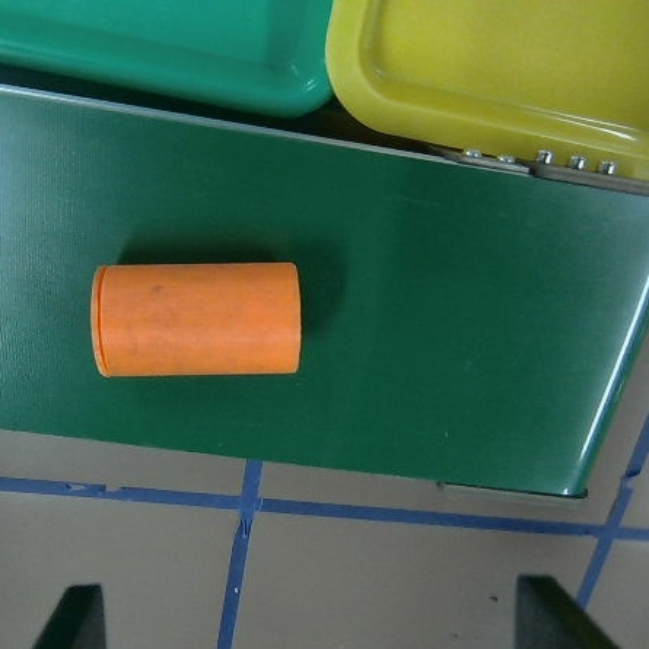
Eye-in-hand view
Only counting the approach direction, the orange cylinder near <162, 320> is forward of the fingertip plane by 0.109 meters.
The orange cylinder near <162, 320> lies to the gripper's left.
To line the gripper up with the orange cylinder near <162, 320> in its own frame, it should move 0.048 meters to the left and 0.058 meters up.
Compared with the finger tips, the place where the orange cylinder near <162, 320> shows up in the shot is higher.
